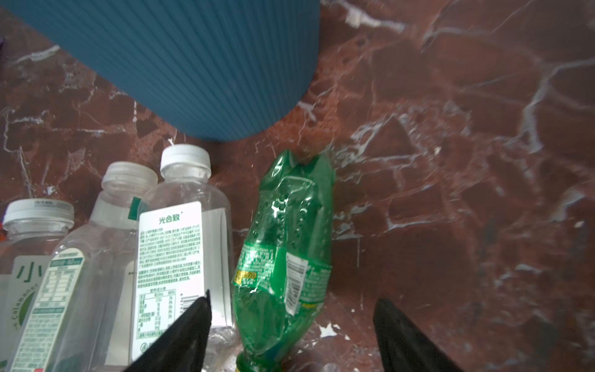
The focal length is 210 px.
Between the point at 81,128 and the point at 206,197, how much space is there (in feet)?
0.743

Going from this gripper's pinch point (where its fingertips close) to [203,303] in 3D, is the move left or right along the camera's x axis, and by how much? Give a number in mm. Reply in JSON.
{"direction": "left", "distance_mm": 35}

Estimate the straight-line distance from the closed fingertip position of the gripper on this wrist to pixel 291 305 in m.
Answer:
0.042

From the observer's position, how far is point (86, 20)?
3.80 inches

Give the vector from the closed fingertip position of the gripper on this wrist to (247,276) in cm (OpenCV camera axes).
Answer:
(-3.0, 1.1, 6.0)

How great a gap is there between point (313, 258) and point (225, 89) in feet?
0.420

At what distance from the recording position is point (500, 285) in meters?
0.148

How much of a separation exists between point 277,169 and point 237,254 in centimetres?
8.4

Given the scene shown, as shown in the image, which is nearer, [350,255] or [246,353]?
[246,353]

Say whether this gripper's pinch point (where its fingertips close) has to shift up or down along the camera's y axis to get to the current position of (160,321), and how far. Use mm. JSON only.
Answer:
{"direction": "down", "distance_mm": 34}

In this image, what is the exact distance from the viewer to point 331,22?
23.8 cm

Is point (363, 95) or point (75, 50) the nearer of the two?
point (75, 50)

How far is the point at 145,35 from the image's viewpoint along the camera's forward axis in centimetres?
10.6

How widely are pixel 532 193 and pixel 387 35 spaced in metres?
0.185

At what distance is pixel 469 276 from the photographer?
0.153 m

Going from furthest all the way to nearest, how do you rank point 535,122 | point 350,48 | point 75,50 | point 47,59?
point 47,59 > point 350,48 > point 535,122 > point 75,50

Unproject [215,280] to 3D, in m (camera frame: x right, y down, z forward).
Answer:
(-0.053, 0.062, 0.149)

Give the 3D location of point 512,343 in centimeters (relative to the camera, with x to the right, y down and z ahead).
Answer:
(14.8, 9.7, 13.9)

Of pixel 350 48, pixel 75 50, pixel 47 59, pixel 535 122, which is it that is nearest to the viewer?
pixel 75 50

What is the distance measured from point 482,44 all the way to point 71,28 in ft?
1.023

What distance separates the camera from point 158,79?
13.4 centimetres

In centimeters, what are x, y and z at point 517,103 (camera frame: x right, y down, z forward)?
(19.6, -6.8, 18.0)

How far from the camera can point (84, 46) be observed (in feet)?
0.374

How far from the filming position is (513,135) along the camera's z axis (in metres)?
0.174

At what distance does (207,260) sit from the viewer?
0.150 m

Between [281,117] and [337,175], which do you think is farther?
[281,117]

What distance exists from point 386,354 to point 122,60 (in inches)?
7.48
